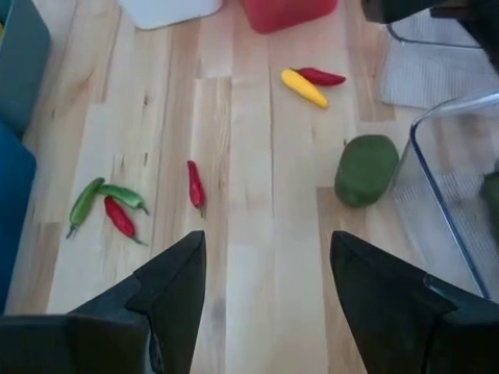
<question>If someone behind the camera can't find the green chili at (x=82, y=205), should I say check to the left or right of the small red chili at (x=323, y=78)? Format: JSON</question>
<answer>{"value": "left"}</answer>
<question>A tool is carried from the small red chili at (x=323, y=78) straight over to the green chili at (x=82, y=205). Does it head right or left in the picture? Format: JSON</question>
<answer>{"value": "left"}</answer>
